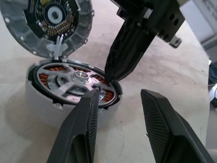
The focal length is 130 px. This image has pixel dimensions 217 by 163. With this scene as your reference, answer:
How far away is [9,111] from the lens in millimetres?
136

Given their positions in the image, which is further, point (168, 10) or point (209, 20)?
point (168, 10)

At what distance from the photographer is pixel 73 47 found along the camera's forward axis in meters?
0.144

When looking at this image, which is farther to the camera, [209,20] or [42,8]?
[42,8]

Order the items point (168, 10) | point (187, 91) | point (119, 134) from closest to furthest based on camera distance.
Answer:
1. point (168, 10)
2. point (119, 134)
3. point (187, 91)

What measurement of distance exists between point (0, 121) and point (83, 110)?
109 millimetres

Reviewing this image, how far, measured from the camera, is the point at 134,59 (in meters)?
0.140

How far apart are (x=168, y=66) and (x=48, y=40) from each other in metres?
0.239

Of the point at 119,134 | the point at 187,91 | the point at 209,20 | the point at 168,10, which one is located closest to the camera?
the point at 209,20

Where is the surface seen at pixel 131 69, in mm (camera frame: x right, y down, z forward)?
(26, -15, 144)

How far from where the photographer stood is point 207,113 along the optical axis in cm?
19.8

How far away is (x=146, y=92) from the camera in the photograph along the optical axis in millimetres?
98

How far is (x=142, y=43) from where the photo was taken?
131 mm

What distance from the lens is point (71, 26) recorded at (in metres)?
0.131

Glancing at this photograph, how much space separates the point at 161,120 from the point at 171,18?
94mm

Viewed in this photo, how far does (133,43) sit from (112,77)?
0.140 feet

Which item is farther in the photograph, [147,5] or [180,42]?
[180,42]

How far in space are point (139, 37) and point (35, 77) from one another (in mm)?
97

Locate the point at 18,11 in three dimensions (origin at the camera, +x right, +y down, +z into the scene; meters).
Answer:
(-0.072, -0.058, 0.105)

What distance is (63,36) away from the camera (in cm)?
13.4

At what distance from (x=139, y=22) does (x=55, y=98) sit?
0.316ft

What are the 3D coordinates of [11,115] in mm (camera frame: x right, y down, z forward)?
(-98, 32, 133)

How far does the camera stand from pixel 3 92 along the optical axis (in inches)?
6.01
